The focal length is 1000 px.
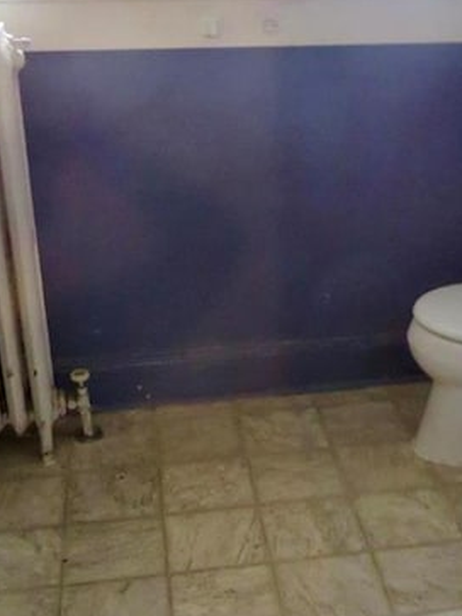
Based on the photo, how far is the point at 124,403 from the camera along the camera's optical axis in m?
2.86

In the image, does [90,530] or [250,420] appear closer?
[90,530]

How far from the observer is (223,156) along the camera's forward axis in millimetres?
2650

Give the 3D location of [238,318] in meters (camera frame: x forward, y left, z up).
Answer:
(2.82, -0.02, -0.03)

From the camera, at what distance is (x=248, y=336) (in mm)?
2844

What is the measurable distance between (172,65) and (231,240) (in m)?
0.48

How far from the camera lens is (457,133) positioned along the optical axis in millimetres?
2691

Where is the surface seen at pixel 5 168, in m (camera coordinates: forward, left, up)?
(2.31, 0.50, 0.31)

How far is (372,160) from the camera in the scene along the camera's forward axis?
2694 millimetres

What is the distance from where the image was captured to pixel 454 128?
106 inches

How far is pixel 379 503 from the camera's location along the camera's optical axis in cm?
238

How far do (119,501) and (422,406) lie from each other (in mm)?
907

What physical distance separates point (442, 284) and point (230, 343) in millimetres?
631

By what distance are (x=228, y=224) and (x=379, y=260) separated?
0.44 metres

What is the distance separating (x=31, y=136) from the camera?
8.44 ft

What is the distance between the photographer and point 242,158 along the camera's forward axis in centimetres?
266

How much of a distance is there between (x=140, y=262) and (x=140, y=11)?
0.64m

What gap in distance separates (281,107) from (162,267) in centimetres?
53

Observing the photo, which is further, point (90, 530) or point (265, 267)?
point (265, 267)

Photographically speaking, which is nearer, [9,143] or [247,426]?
[9,143]

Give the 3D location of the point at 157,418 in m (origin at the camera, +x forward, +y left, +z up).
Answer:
(2.81, 0.20, -0.31)
